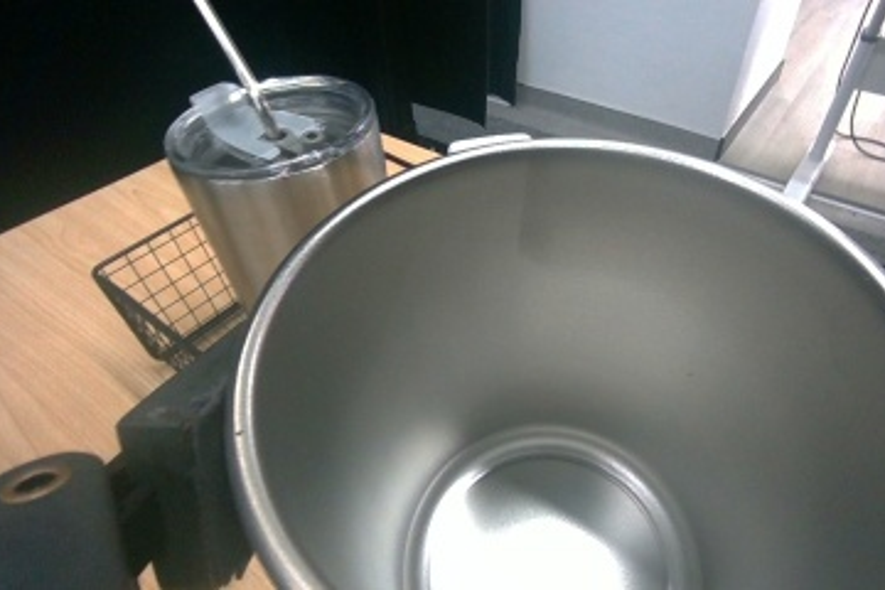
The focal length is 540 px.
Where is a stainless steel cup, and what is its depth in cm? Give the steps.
Location: (261, 188)
Edges: (198, 214), (377, 122)
Apparent span = √((377 - 198)² + (214 - 122)²) = 201 px
Physical span ≈ 8.3 cm
Depth = focal length · physical span / apparent span = 540 · 8.3 / 201 = 22.3 cm
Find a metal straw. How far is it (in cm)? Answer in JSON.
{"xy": [251, 84], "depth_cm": 22.6}
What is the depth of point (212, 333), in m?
0.356
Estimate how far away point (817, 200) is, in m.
1.611
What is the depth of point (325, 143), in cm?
21.6
